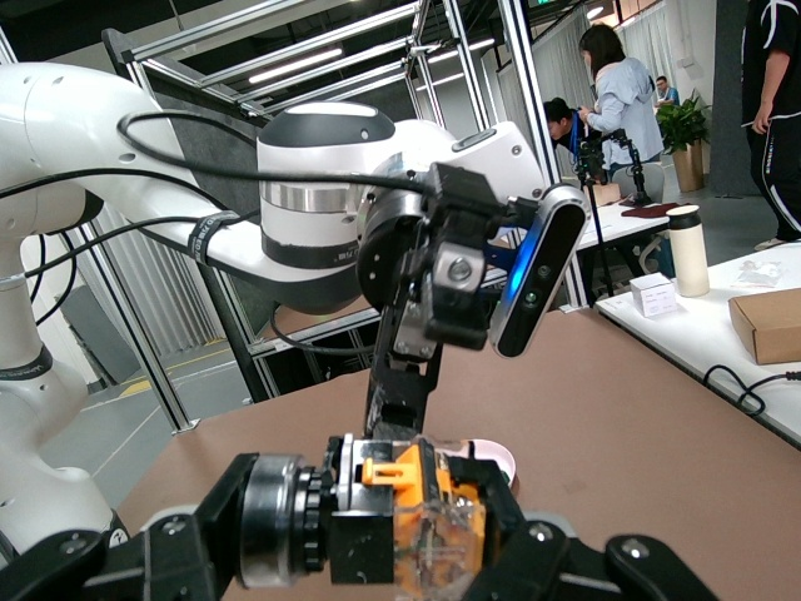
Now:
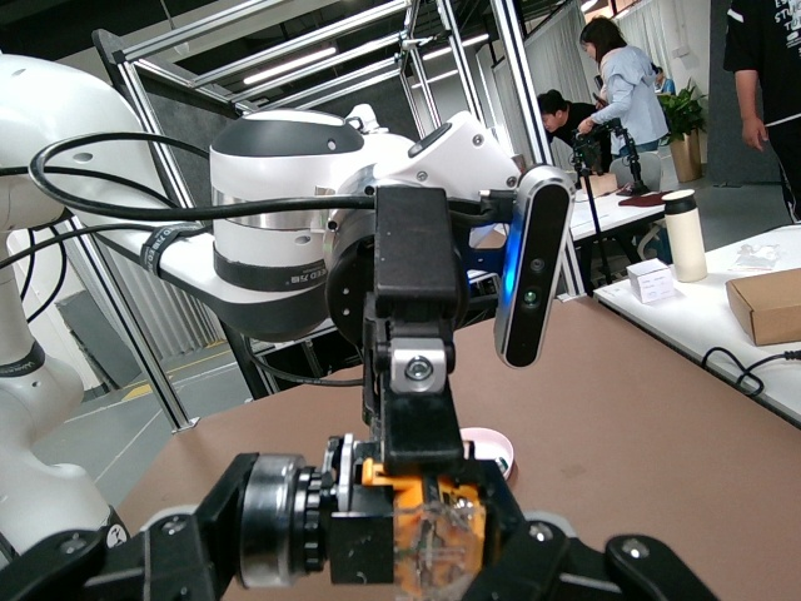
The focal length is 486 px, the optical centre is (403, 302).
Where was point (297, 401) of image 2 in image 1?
[297, 404]
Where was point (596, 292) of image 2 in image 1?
[598, 304]
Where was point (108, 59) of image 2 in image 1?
[117, 58]
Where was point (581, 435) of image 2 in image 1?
[582, 449]
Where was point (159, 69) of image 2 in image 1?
[167, 69]
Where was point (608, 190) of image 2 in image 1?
[611, 200]
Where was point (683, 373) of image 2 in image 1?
[685, 390]
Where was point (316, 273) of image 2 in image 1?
moved
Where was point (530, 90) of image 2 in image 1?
[537, 102]
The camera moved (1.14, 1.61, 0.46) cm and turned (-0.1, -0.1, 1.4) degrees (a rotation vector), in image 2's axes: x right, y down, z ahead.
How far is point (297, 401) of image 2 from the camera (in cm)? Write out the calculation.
Same point in image 1: (297, 404)
Lens distortion: small
Corrected for the turn = (297, 404) rotated by (0.1, 0.1, -1.4) degrees = (300, 406)
Parallax in y = 406 - 401 = 5 px, too small to triangulate
Estimated depth ≈ 126.3 cm
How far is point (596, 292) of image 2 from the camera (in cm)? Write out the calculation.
Same point in image 1: (598, 304)
Lens distortion: small
Corrected for the turn = (598, 304) rotated by (0.1, 0.1, -1.4) degrees = (599, 298)
Parallax in y = 298 - 292 = 6 px, too small to triangulate
Estimated depth ≈ 129.0 cm
